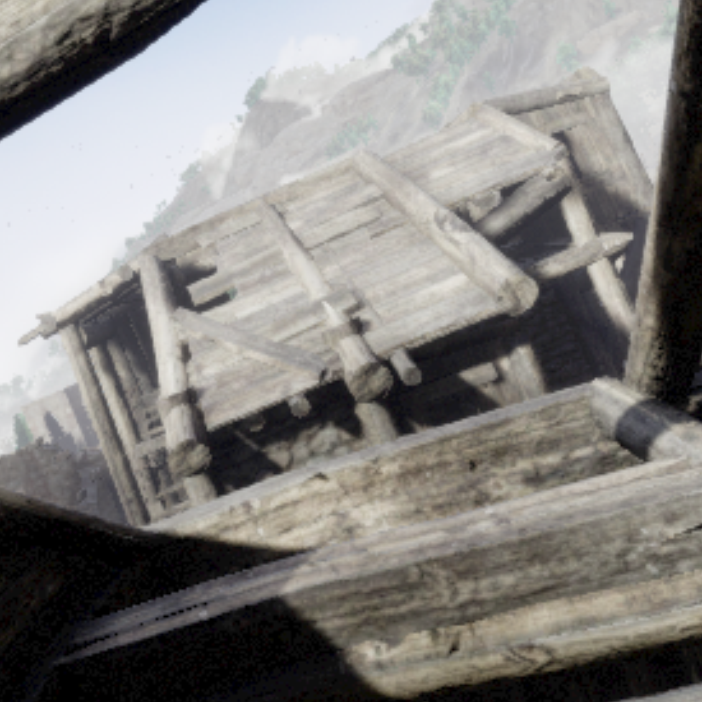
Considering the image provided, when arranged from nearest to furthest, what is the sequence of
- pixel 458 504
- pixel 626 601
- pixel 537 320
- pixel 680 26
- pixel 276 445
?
pixel 680 26 < pixel 626 601 < pixel 458 504 < pixel 276 445 < pixel 537 320

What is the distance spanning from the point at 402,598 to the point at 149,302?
10.4 meters

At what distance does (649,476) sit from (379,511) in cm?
266

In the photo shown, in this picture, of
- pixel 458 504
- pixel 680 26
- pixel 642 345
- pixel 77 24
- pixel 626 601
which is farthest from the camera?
pixel 458 504

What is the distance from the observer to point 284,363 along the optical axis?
36.8 ft

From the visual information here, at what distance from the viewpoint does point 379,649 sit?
4.79 m

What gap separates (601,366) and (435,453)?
10.4 metres

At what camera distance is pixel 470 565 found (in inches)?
188

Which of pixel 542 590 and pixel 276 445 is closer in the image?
pixel 542 590

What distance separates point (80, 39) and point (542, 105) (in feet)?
50.4

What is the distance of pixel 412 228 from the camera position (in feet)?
44.2

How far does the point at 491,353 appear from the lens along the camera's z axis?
11.8 m

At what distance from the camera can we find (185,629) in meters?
4.81

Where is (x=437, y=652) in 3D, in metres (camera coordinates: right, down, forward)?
(0.45, 1.67, 4.77)

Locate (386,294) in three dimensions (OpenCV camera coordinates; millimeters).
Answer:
(446, -837, 12135)

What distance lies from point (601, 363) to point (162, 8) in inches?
607

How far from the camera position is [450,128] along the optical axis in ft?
53.1

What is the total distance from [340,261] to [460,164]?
3.17m

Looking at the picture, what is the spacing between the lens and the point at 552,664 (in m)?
4.80

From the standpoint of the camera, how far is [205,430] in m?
10.9

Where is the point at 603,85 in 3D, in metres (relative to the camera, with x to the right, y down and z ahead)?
(4.69, -5.13, 16.74)

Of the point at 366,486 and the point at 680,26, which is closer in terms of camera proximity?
the point at 680,26

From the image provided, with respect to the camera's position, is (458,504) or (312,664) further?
(458,504)
